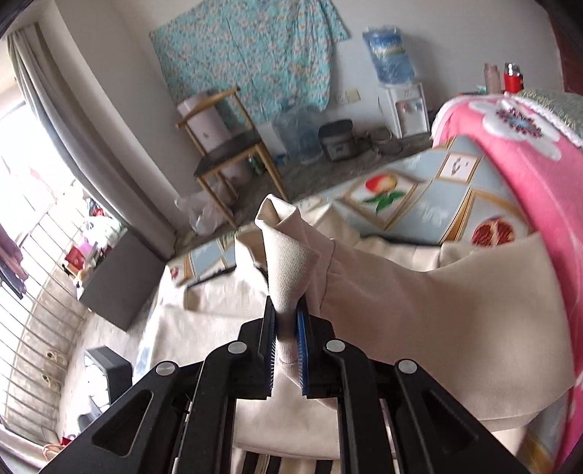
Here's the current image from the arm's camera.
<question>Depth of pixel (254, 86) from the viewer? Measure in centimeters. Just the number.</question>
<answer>145.5</answer>
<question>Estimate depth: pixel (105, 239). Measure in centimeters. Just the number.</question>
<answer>109.7</answer>
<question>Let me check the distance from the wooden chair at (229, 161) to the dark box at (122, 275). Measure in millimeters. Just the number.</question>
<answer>945</answer>
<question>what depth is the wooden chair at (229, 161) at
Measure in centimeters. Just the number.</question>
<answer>113.1</answer>
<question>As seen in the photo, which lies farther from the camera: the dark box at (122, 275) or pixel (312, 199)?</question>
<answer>dark box at (122, 275)</answer>
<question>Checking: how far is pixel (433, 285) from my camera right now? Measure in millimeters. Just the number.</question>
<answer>189</answer>
